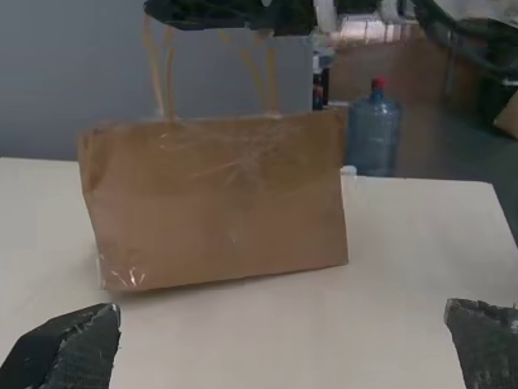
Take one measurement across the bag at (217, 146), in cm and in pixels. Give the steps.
Actual span: about 21.5 cm
Endpoints: (79, 163), (343, 131)
Span in pixels = sqrt((343 - 79)^2 + (163 - 131)^2) = 266 px
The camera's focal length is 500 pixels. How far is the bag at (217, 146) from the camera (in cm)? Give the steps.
Distance from the camera = focal length * actual span / span in pixels = 500 * 21.5 / 266 = 40.4 cm
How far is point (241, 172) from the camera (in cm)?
40.8
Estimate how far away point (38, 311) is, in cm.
41.3
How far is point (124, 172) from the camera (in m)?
0.396
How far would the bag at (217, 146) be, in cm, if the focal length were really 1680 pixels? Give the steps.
Distance from the camera = focal length * actual span / span in pixels = 1680 * 21.5 / 266 = 135.8 cm
